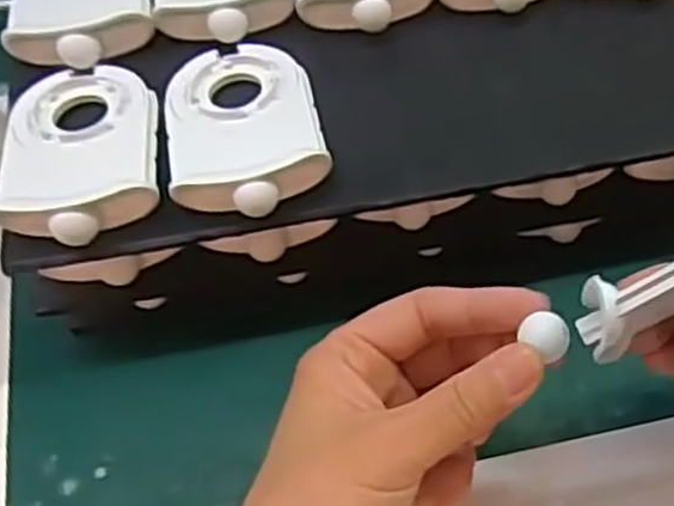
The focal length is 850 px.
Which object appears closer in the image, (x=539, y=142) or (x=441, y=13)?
(x=539, y=142)

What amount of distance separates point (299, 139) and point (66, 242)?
9.3 centimetres

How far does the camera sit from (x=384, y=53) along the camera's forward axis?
38.1 cm

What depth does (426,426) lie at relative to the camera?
0.823 ft

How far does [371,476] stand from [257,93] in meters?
0.182

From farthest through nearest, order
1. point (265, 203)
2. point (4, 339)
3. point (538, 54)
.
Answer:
1. point (4, 339)
2. point (538, 54)
3. point (265, 203)

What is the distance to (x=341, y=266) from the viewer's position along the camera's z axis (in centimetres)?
37.9

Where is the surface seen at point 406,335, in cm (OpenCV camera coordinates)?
(2.4, 2.8, 28.5)

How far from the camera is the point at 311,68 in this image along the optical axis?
38.0 centimetres

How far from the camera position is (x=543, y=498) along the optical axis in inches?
12.26

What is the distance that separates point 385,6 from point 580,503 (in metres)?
0.221

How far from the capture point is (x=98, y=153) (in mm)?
360

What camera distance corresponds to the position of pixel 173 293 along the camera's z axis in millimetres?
385

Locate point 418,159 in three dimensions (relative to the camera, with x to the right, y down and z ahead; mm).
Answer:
(33, -36, 343)

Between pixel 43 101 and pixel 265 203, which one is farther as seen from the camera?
pixel 43 101

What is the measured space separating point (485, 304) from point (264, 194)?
0.099 meters

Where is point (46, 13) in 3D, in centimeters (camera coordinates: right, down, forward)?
(-11.9, -9.8, 40.7)

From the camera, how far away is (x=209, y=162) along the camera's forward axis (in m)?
0.346

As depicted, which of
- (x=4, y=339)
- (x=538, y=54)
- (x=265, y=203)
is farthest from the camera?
(x=4, y=339)

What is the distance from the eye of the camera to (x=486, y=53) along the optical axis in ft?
1.221

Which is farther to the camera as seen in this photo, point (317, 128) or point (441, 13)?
point (441, 13)

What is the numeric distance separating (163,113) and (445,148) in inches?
4.50

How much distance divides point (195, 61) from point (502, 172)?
141mm
